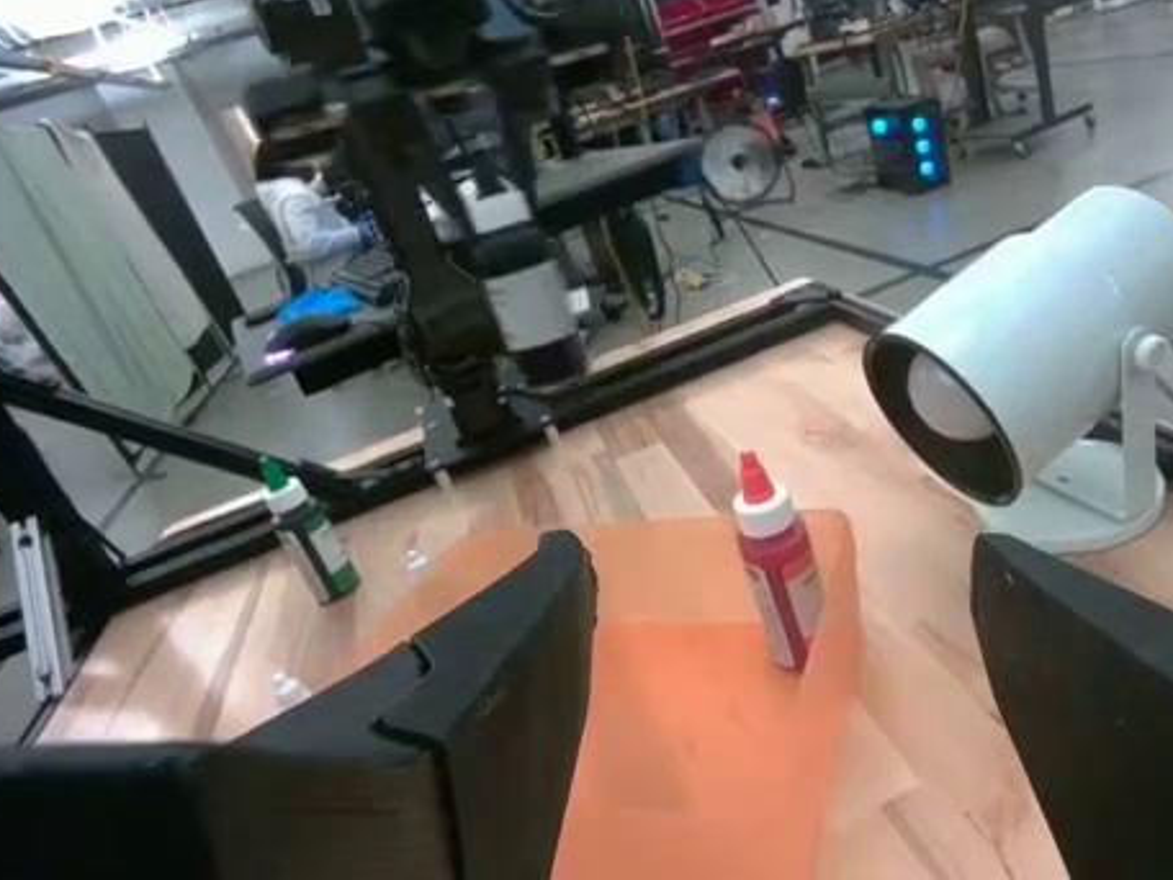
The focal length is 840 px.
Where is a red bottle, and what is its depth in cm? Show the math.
Position in the image: (772, 544)
Opposite edges: (748, 568), (812, 549)
Size in pixels = sqrt((812 - 748)^2 + (568 - 549)^2) = 67 px
Physical size ≈ 3.2 cm
Depth = focal length * physical size / size in pixels = 840 * 3.2 / 67 = 40.1 cm
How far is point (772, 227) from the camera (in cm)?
464.6
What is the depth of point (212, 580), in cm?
73.4
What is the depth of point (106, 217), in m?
3.651
